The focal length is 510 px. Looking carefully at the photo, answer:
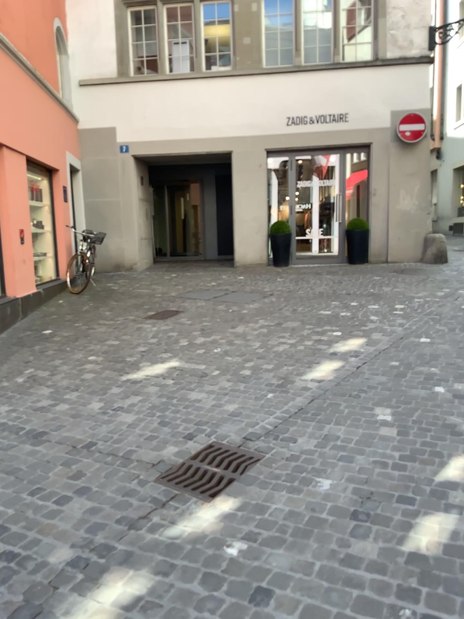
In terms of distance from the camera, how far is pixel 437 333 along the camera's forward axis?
4.95 m

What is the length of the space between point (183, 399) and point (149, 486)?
1166 mm

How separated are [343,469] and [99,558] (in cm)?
128

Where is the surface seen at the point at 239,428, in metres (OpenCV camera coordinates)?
(0.04, 0.77, 3.27)

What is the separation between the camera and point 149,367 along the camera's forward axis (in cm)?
452

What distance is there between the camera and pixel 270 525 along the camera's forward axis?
88.4 inches

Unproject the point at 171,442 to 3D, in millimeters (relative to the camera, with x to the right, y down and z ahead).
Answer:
(-374, 821, 3119)

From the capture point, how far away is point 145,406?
3678 millimetres

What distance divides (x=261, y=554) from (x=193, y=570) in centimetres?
28

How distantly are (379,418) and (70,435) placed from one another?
77.7 inches

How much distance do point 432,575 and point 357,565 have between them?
27cm

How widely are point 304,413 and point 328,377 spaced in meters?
0.73

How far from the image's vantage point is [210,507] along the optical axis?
2412 millimetres

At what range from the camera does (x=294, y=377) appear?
4113 millimetres

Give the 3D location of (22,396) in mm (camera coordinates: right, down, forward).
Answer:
(-1663, 700, 4031)

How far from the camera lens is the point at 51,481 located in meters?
2.72

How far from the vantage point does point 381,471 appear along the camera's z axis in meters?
2.63

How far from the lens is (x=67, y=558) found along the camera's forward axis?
82.2 inches
